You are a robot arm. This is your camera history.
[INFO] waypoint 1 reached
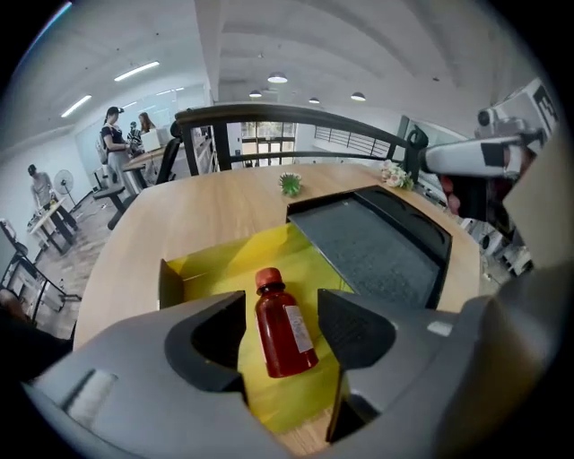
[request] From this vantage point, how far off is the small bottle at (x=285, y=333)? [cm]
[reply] 9.7 centimetres or so.
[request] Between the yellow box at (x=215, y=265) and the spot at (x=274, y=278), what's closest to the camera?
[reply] The spot at (x=274, y=278) is closest.
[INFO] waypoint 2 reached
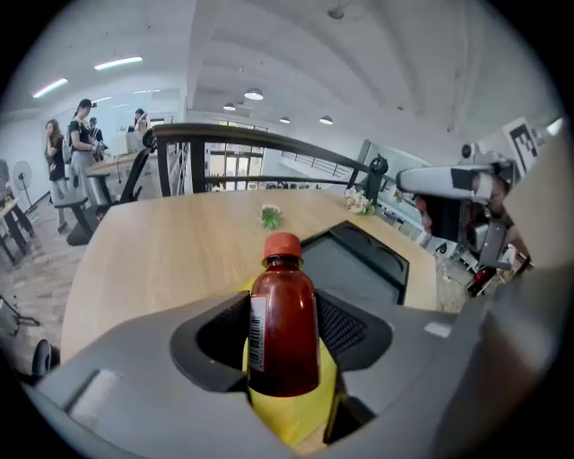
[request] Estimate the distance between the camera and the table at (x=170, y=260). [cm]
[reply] The camera is 22.9 centimetres from the table at (x=170, y=260).
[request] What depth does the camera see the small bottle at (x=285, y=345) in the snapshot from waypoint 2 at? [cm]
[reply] I'd estimate 6.6 centimetres.
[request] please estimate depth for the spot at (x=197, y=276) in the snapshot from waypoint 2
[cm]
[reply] The spot at (x=197, y=276) in the snapshot from waypoint 2 sits about 22.2 centimetres away.
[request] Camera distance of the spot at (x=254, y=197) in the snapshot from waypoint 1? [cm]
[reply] 35.5 centimetres from the camera.
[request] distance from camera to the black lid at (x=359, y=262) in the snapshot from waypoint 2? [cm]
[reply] 25.3 centimetres or so.
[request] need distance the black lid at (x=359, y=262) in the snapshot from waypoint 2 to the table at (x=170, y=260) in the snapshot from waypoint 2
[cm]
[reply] I get 39.1 centimetres.
